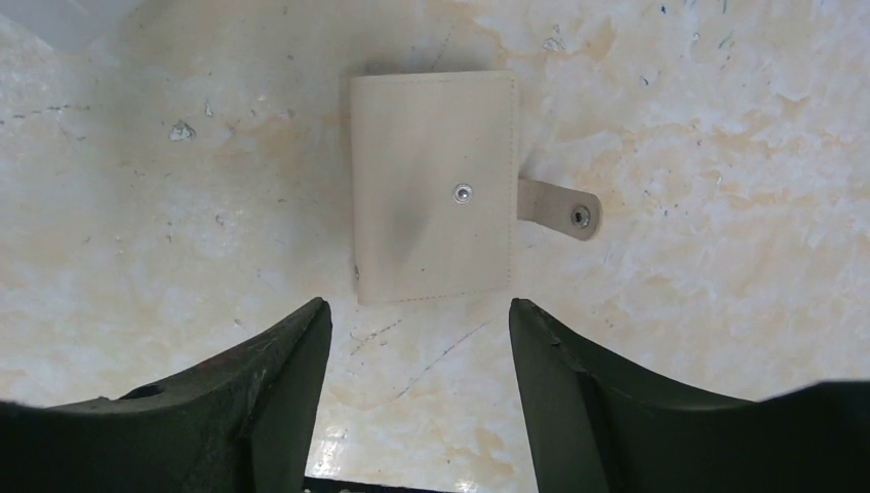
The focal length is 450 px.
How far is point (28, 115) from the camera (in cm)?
16.8
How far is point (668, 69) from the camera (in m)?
0.233
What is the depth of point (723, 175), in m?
0.265
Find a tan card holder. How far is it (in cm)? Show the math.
Location: (433, 120)
Edges: (471, 72), (480, 291)
Size in pixels = √((480 - 471)² + (291 - 72)²) = 219 px
True size ≈ 10.1 cm
Distance from the camera = focal length × true size / size in pixels = 450 × 10.1 / 219 = 20.8 cm
